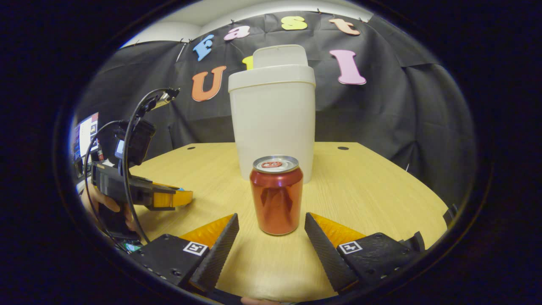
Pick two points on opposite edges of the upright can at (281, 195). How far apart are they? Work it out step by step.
Real span ≈ 5.8 cm
Edge pixels: (252, 195), (301, 195)
Apparent span = 301 − 252 = 49 px
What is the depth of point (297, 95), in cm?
23.6
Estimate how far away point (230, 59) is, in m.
0.675
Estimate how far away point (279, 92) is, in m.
0.238
